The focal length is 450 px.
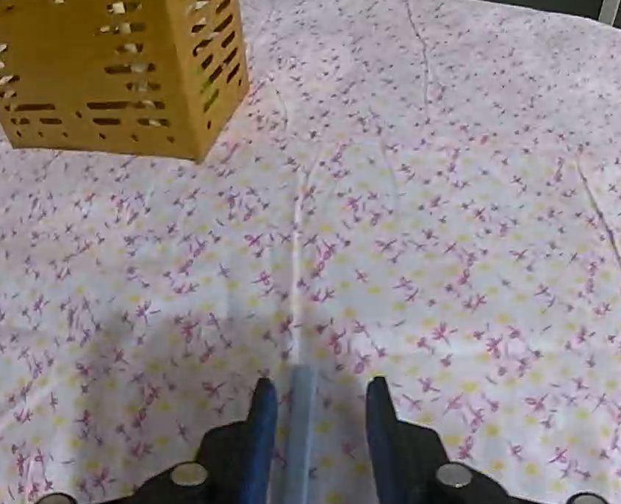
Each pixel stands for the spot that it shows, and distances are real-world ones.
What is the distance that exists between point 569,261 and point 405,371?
0.09 m

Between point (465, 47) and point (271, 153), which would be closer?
point (271, 153)

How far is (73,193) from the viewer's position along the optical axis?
21.3cm

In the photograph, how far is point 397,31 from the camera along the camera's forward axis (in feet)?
0.99

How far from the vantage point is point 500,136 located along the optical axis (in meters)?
0.22

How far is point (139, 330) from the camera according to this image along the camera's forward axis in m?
0.16

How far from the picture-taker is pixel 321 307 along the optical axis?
165mm

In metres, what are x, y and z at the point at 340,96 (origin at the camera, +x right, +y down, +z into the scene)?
(0.017, -0.089, 0.249)

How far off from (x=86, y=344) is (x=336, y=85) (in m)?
0.20

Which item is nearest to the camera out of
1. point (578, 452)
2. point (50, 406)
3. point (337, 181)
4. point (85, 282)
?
point (578, 452)

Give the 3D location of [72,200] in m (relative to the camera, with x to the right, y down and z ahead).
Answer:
(-0.123, -0.027, 0.210)

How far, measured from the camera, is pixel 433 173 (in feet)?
0.67

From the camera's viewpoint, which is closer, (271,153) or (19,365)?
(19,365)

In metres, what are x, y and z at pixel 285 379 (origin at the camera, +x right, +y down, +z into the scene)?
(-0.009, 0.043, 0.149)

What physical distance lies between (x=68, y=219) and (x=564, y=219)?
0.24 metres

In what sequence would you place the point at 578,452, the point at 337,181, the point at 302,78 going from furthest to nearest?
the point at 302,78 > the point at 337,181 > the point at 578,452

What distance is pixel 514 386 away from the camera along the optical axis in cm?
13.9

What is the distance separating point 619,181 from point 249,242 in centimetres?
19.3

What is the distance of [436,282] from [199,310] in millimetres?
91

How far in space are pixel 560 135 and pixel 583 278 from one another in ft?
0.33

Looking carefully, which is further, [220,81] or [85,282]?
[220,81]

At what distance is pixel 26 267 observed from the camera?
0.603ft

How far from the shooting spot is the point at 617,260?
16.7 cm
